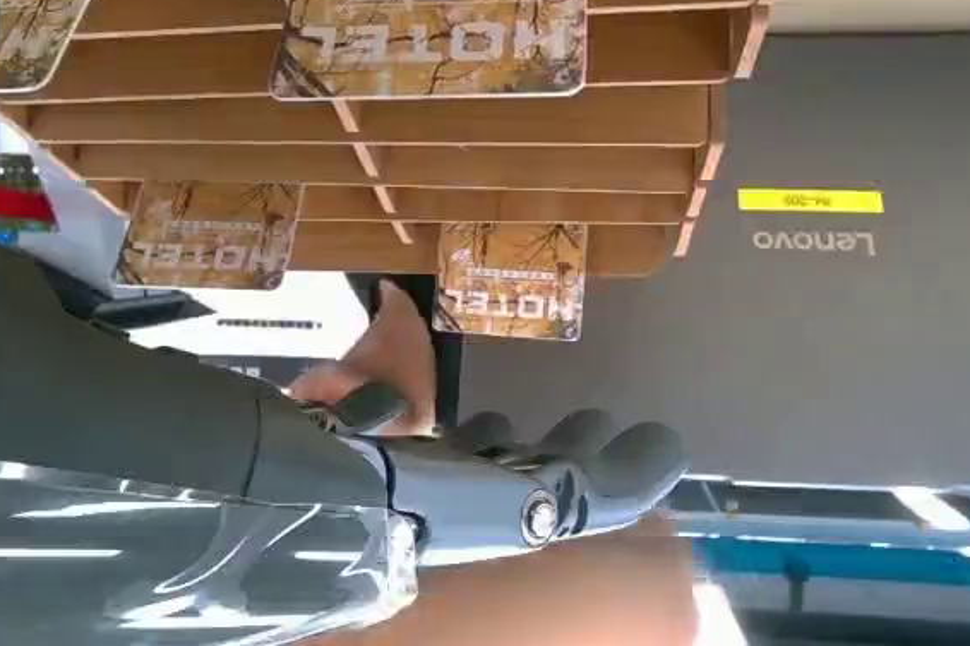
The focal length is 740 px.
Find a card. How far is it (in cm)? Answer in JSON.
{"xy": [439, 7], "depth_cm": 13.2}
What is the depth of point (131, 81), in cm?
20.6
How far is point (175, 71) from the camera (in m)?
0.204
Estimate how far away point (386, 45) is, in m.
0.129
